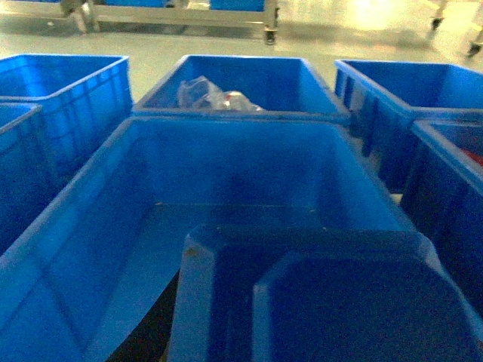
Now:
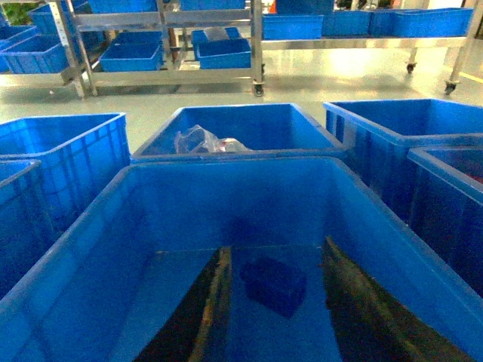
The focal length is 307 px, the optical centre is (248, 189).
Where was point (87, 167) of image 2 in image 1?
[89, 112]
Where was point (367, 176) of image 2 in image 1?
[369, 144]
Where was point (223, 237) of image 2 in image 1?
[221, 194]
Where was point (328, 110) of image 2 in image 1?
[339, 69]
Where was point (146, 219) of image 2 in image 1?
[147, 171]
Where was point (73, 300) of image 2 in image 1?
[77, 247]
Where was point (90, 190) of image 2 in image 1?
[92, 136]
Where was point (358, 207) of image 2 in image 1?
[353, 178]
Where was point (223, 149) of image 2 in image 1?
[227, 104]
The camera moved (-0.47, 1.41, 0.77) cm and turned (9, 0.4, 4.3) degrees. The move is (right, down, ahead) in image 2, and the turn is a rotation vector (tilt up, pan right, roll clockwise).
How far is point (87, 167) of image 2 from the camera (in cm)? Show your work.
Same point in image 1: (89, 112)
Lens distortion: small
With the camera's turn undone = (89, 112) rotated by (-9, -0.4, -4.3) degrees = (87, 173)
Disparity in y = 173 - 167 = 6 px, too small to triangulate
Depth ~ 66.2 cm
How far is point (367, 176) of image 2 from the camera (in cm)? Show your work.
Same point in image 1: (369, 144)
Lens distortion: small
With the camera's turn undone = (369, 144) rotated by (-9, -0.4, -4.3) degrees = (363, 184)
Disparity in y = 184 - 176 = 8 px, too small to triangulate
Depth ~ 63.5 cm
